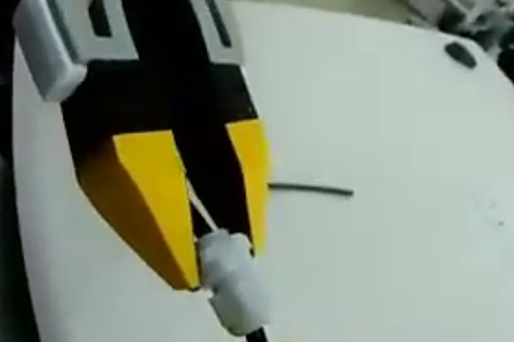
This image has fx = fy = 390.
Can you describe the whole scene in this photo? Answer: A gripper with black and yellow fingers reaches over a pale surface, with a grey plastic fitting at its fingertips. A thin dark rod-like piece shows beside one finger, and a small dark object lies near the far corner. Some blurry clutter is visible beyond the surface at the top right.
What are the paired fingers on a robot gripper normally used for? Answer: They are normally used to grasp and hold objects so the robot can move or work with them.
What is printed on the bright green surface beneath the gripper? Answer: The surface beneath the gripper is white or off-white, not bright green.
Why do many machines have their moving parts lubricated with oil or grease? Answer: Lubrication reduces friction and wear between parts that rub against each other.
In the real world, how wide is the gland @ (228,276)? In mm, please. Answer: The gland @ (228,276) is approximately 17mm in width.
